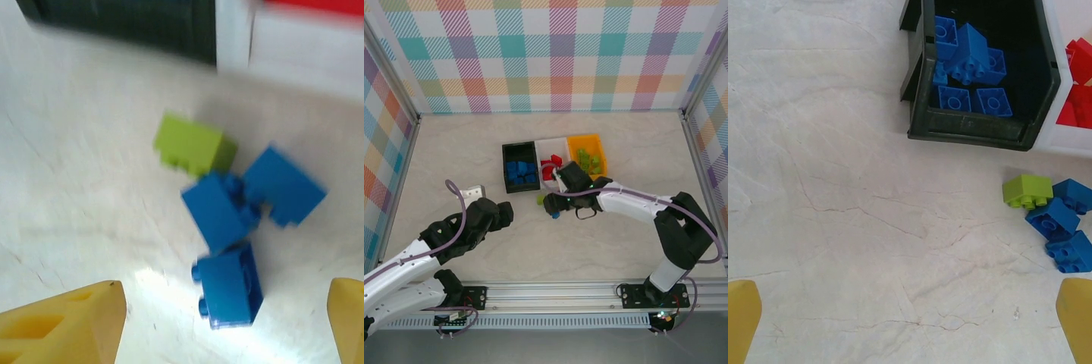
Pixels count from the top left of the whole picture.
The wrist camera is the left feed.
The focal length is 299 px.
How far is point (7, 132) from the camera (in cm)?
21.1
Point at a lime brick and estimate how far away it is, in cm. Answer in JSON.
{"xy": [192, 144], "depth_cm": 13.6}
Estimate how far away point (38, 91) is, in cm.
20.4
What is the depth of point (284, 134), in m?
0.155
